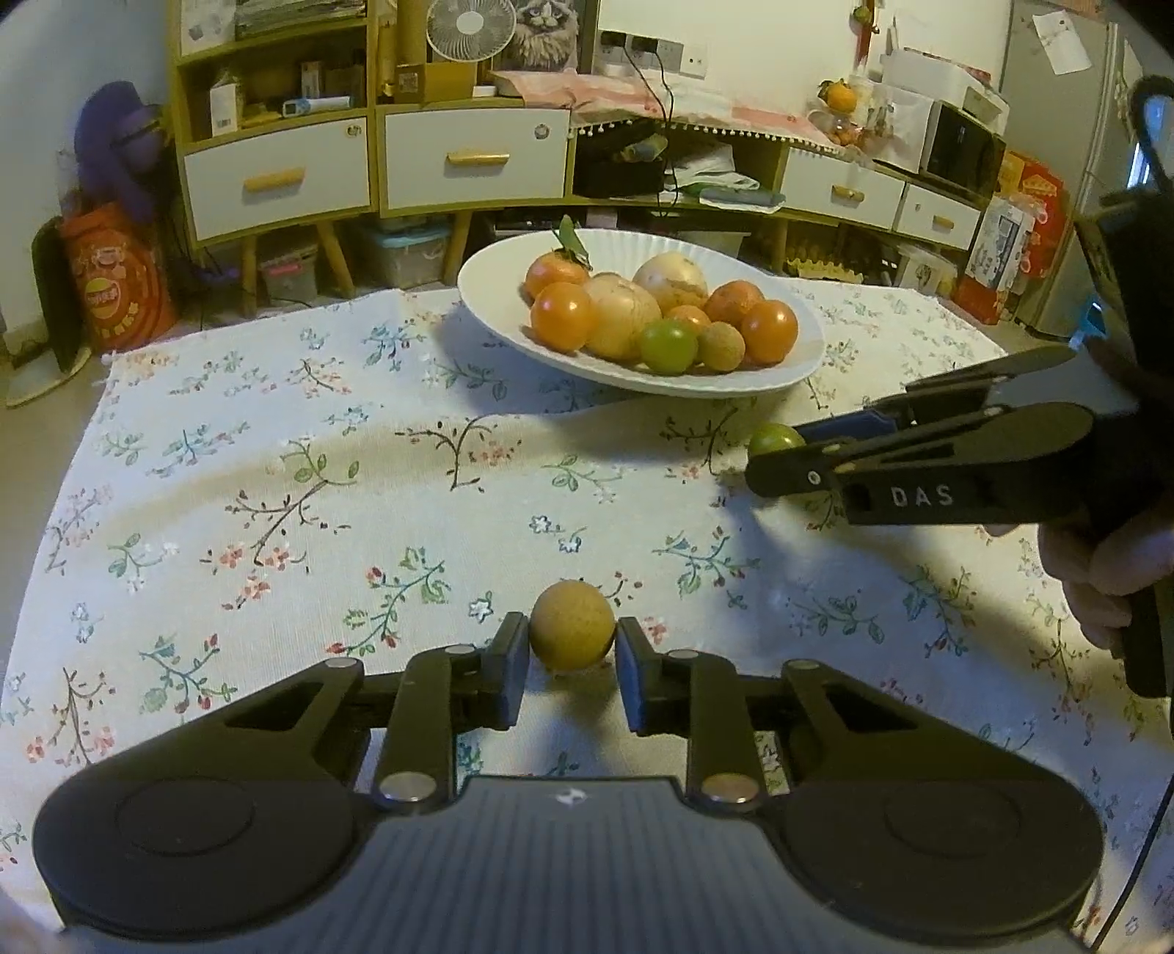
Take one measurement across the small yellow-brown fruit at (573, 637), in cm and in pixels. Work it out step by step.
Real size ≈ 2.6 cm
Edges: (573, 580), (573, 671)
Size in the image = 671 - 580 = 91 px
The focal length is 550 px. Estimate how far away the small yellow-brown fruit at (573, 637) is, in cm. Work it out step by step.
Distance = focal length · real size / size in the image = 550 · 2.6 / 91 = 15.7 cm
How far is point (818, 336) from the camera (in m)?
0.278
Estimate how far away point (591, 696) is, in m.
0.165
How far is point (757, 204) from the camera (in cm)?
108.6
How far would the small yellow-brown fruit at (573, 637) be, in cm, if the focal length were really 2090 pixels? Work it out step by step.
Distance = focal length · real size / size in the image = 2090 · 2.6 / 91 = 59.7 cm
